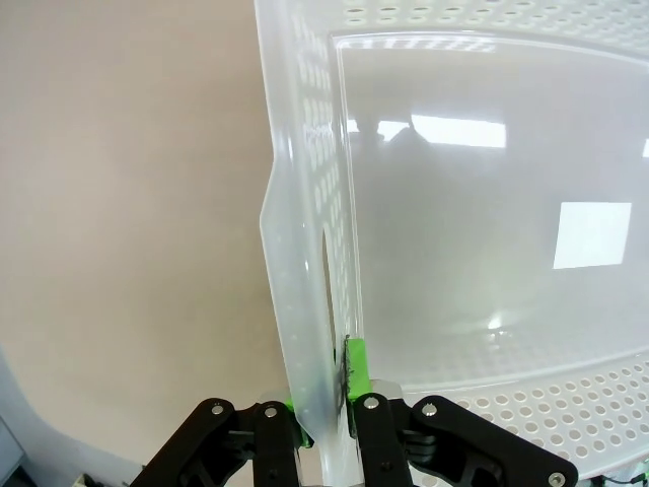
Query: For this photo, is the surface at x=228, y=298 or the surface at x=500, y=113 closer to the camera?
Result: surface at x=500, y=113
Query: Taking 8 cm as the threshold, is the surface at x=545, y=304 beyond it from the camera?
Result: Yes.
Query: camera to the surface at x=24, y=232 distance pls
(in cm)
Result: 20.8
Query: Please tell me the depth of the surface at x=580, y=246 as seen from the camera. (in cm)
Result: 15.7
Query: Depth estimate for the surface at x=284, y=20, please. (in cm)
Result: 7.8
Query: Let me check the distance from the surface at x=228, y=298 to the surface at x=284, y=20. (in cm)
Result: 15.6
